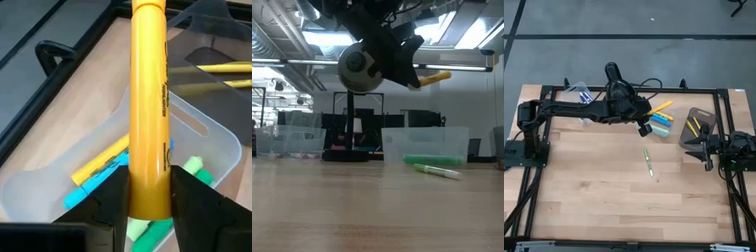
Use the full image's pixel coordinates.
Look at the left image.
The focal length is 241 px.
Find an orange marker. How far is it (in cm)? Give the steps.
Position in the image: (149, 88)
Edge pixels: (130, 110), (168, 110)
Size in pixels = 168 - 130 = 38 px
Physical size ≈ 1.8 cm
Depth = focal length * physical size / size in pixels = 241 * 1.8 / 38 = 11.4 cm
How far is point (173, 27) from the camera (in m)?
0.365
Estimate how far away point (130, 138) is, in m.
0.111
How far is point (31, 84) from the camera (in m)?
1.624
